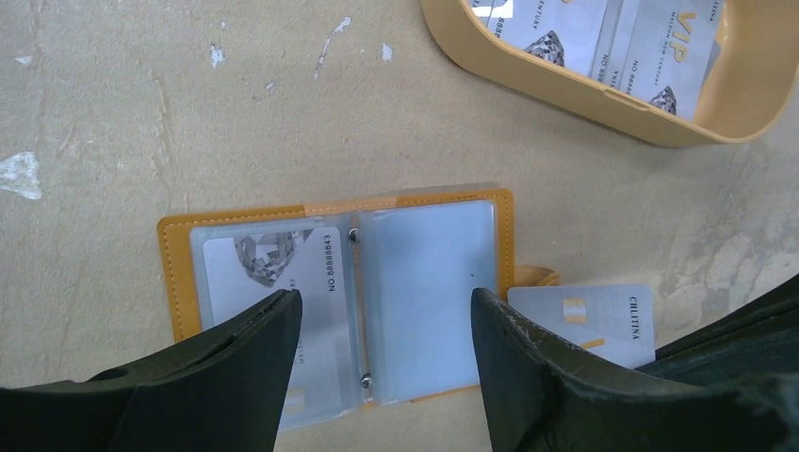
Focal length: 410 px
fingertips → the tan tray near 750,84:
227 millimeters.
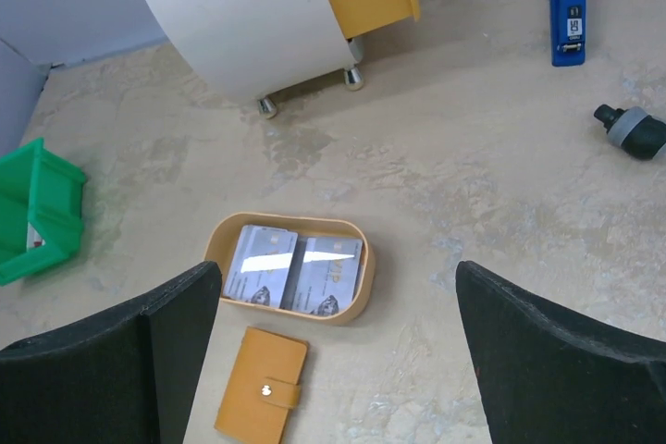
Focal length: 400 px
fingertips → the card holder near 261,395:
293 millimeters.
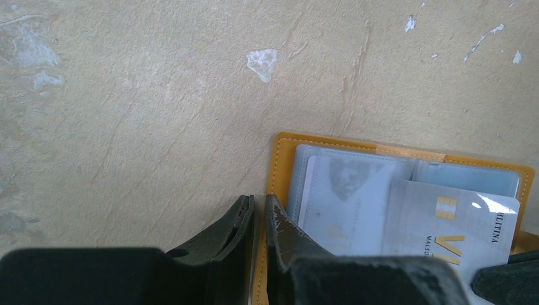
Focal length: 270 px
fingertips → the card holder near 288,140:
37 millimeters.
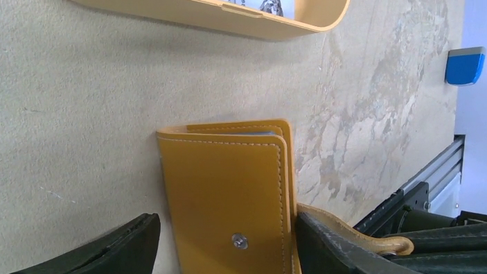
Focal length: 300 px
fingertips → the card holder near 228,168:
27 millimeters.
